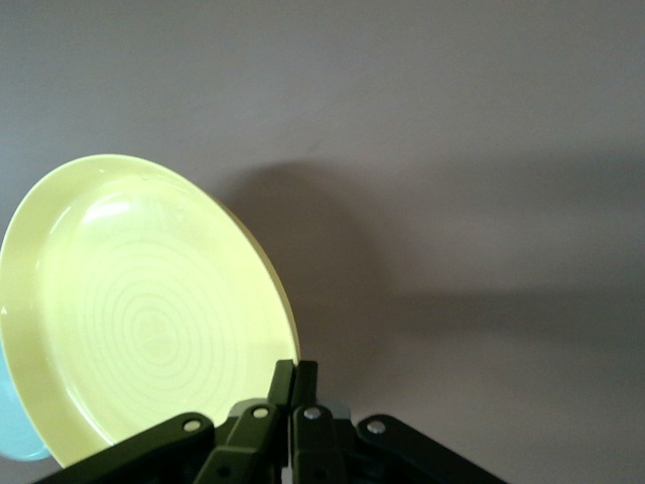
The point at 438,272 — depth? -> 24.5 cm.
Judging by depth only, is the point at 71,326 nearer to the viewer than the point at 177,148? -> Yes.
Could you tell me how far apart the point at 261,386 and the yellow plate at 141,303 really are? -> 8.4 cm.
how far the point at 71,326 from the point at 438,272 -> 22.8 cm.
